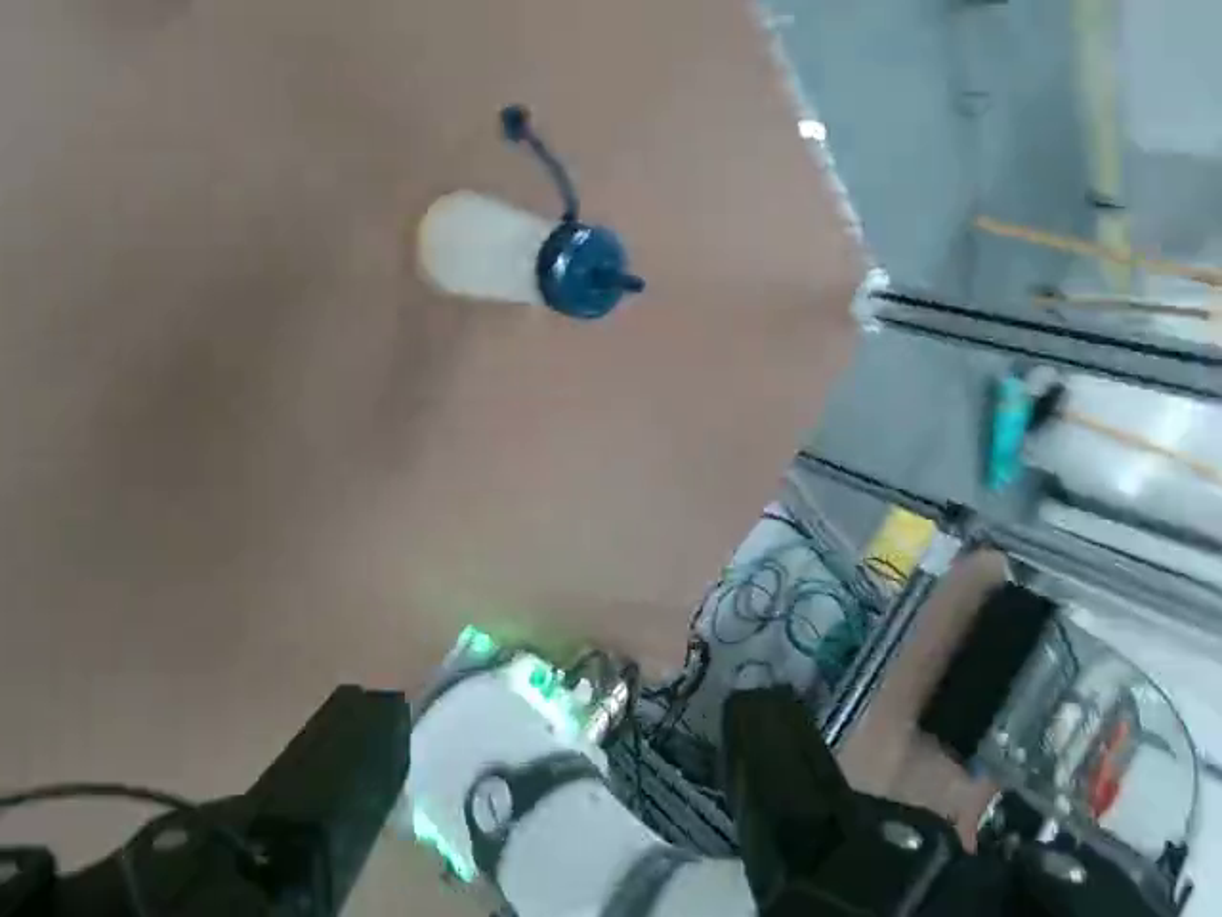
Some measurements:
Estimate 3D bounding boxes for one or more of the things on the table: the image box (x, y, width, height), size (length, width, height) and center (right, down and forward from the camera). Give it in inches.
- white bottle with blue cap: [418, 107, 225, 212]; [4.3, 2.2, 6.4]; [-2.4, -6.0, 18.1] in

